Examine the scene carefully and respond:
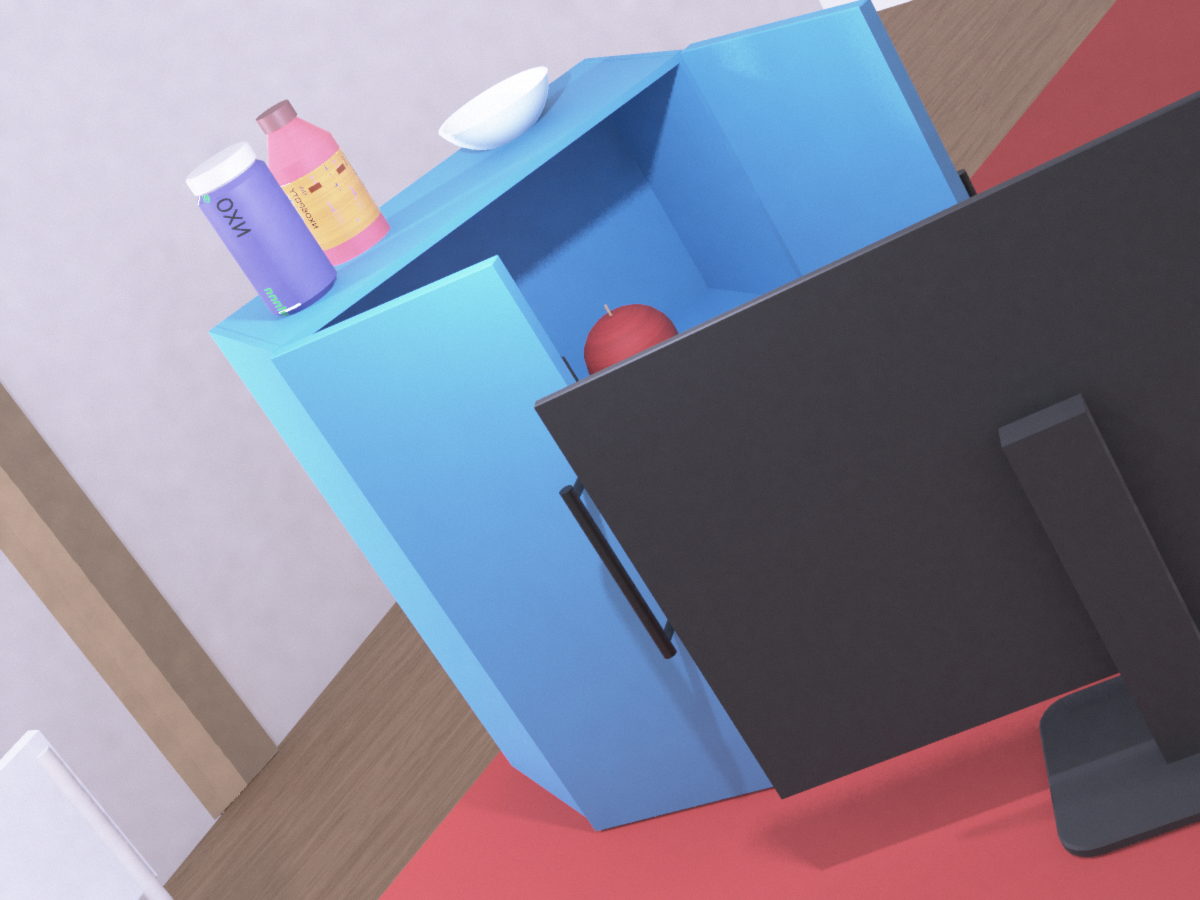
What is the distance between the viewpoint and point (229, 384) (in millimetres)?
4368

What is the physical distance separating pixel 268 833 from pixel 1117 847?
117.29 inches

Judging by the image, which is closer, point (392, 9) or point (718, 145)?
point (718, 145)

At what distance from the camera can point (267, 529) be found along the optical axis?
14.395 ft

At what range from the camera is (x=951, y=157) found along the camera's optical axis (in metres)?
5.191

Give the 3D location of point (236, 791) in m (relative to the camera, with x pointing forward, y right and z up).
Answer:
(4.206, -0.799, -0.750)

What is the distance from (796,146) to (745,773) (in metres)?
0.496

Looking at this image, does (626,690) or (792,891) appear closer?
(792,891)

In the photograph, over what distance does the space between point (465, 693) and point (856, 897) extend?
1.544ft

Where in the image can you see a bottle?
(321, 184)

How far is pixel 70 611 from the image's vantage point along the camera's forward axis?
156.31 inches

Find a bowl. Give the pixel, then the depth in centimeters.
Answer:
[506, 119], 154.2 centimeters

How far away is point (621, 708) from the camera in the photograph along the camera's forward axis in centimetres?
150.3

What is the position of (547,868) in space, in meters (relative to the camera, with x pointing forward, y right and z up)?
(1.582, -0.043, -0.346)

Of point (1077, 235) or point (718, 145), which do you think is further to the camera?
point (718, 145)

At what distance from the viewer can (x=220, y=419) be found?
4.334 metres

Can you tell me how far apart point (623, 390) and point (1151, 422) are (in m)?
0.331

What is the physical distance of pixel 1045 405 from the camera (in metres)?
1.196

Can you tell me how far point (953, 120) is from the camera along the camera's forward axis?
542.3 cm
